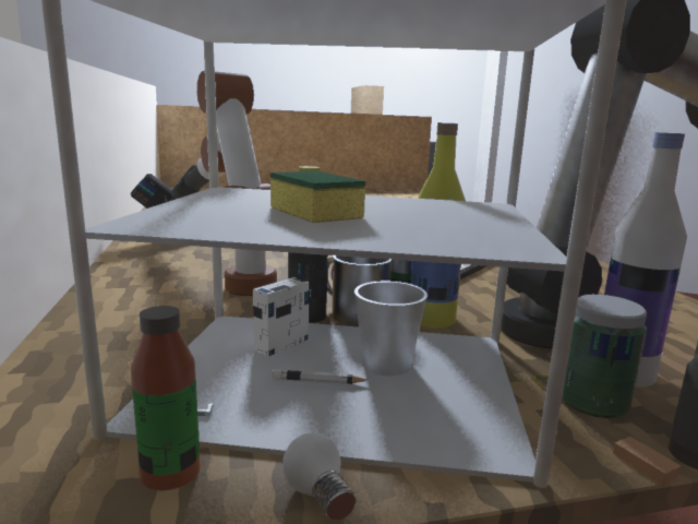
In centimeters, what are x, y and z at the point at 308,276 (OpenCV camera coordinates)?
(-6.0, 2.2, 76.2)

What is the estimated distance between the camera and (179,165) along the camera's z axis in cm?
206.4

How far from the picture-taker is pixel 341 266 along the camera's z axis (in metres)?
0.763

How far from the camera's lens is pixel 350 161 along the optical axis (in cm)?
220.5

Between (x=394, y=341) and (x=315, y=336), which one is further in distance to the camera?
(x=315, y=336)

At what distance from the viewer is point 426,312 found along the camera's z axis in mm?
777

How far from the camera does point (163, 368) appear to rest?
1.330ft

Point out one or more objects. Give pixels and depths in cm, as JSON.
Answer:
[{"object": "pencil", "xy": [316, 377], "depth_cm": 59.6}, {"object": "sponge", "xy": [317, 195], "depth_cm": 50.8}, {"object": "box", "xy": [280, 316], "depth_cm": 66.1}]

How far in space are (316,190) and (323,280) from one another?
28.7 centimetres

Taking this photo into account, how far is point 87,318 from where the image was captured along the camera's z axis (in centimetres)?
46.2

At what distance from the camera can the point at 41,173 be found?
0.785 metres

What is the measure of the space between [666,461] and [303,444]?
0.333m

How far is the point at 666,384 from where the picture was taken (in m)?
0.627

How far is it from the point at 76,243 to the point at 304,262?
0.354 metres

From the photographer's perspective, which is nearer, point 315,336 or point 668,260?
point 668,260

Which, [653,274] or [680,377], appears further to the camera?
[680,377]

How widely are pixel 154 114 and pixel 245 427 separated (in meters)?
1.718

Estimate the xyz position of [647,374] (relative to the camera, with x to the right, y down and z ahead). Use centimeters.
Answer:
(36.4, 13.8, 61.7)
